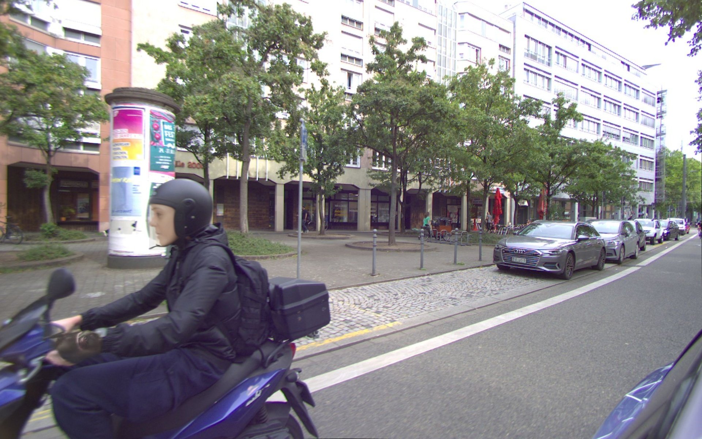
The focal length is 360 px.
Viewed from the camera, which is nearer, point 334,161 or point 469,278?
point 469,278

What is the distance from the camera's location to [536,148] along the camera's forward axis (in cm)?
1994

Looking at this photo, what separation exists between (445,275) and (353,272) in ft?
7.66

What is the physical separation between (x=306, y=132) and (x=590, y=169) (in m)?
22.1

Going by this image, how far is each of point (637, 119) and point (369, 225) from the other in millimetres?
49138

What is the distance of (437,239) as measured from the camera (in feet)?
63.2

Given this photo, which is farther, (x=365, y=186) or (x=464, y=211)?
(x=464, y=211)

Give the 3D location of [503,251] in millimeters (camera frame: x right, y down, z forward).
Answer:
(4257, 928, 9823)

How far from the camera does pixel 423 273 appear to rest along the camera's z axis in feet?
29.5

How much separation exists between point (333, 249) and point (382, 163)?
1101cm

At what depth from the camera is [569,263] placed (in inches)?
359

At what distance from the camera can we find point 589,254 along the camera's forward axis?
10226 mm

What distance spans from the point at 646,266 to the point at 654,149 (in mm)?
59140

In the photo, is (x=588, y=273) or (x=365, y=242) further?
(x=365, y=242)

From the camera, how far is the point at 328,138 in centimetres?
1509

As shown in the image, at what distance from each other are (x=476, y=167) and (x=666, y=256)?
27.1 feet

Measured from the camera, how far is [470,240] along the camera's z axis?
18590 mm

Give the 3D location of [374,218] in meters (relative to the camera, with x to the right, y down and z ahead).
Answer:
(2.47, 0.31, 31.82)

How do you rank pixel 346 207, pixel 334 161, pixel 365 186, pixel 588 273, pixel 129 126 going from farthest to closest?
pixel 346 207
pixel 365 186
pixel 334 161
pixel 588 273
pixel 129 126

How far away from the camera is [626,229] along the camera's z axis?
13.5 metres

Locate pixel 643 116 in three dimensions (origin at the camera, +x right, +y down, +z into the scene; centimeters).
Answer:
(4414, -1405, 5386)

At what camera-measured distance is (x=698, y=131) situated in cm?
2984

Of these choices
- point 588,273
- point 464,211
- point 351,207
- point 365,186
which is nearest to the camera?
point 588,273
